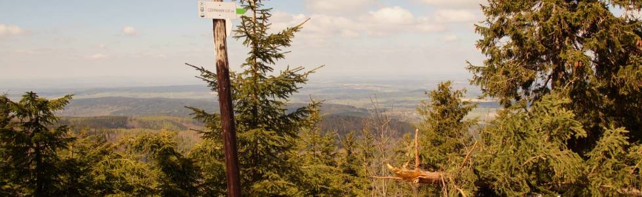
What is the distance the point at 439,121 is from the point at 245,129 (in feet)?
32.1

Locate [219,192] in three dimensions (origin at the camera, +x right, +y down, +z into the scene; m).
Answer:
(-2.56, 2.38, 8.07)

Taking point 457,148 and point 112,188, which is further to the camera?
point 457,148

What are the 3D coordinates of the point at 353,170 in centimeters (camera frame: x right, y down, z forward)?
(244, 541, 2405)

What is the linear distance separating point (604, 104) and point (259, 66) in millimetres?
9543

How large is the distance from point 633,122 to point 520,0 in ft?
15.6

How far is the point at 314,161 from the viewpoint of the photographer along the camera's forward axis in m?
16.2

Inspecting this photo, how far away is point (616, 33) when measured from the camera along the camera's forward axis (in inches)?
303

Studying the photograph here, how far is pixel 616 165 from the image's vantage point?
6707mm

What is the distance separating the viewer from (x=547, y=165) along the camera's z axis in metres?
6.29

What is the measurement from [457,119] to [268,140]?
1060 cm

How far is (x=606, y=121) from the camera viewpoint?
9.12m

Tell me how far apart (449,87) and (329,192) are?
772cm

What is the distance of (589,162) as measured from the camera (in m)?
6.82

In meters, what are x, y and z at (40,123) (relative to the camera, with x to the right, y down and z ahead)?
(-5.63, 0.49, 6.41)

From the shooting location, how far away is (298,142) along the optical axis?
500 inches

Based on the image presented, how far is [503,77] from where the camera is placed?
9.25 m

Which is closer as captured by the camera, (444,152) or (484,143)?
(484,143)

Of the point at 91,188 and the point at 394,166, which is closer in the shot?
the point at 91,188

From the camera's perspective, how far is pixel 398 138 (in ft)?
40.1

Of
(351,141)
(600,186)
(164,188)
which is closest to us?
(600,186)

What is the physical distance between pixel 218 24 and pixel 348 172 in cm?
2099

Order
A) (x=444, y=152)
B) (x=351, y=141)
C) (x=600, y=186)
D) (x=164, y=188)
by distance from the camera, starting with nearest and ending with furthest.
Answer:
(x=600, y=186), (x=164, y=188), (x=444, y=152), (x=351, y=141)
